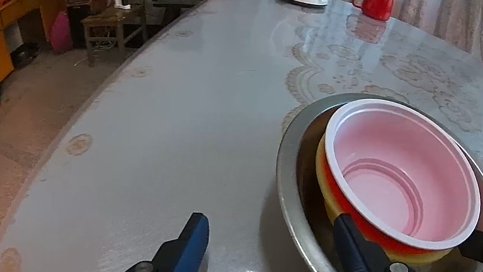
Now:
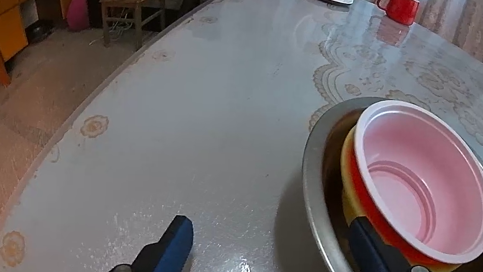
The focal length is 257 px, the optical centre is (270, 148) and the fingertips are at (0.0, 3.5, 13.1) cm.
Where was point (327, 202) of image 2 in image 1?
[304, 204]
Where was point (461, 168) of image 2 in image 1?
[444, 158]
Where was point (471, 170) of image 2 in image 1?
[454, 158]
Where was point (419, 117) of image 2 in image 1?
[395, 112]
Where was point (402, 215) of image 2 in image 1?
[386, 210]
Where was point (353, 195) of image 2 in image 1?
[329, 196]
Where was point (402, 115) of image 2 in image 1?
[378, 112]
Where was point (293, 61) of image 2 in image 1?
[269, 66]
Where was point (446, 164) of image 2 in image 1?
[429, 156]
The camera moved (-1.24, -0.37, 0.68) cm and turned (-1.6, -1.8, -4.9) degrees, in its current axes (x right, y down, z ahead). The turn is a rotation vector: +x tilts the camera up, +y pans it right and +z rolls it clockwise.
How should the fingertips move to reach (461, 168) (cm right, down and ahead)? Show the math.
In image 1: (444, 158)
Lens distortion: too large to triangulate
Depth ≈ 15.4 cm
Right of the camera ≈ 14.4 cm
Down from the camera ≈ 1.5 cm
Offset = (right, down, depth) - fingertips = (14.4, 1.5, 15.4) - (0.0, 3.5, 13.1) = (14.4, -2.0, 2.3) cm
If I closed now, would that point be between the fingertips? no
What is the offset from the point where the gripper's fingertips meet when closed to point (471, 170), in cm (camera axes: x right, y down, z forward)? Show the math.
In image 1: (454, 158)
Lens distortion: too large to triangulate
Depth ≈ 14.7 cm
Right of the camera ≈ 14.8 cm
Down from the camera ≈ 1.6 cm
Offset = (right, down, depth) - fingertips = (14.8, 1.6, 14.7) - (0.0, 3.5, 13.1) = (14.8, -1.9, 1.6) cm
If I closed now, would that point be between the fingertips? no
